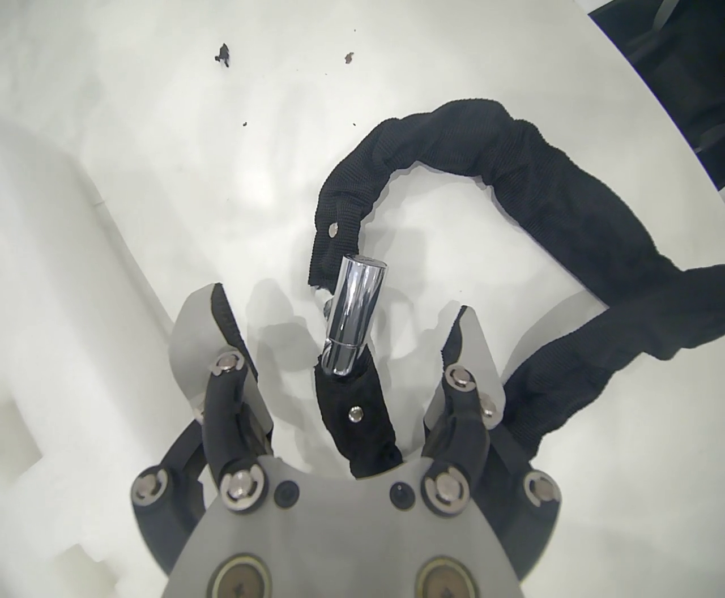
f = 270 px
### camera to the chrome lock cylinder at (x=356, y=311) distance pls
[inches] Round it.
Roughly 4 inches

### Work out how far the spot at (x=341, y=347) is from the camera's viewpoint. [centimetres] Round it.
Roughly 11 centimetres

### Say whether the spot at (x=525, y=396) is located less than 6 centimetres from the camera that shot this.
No

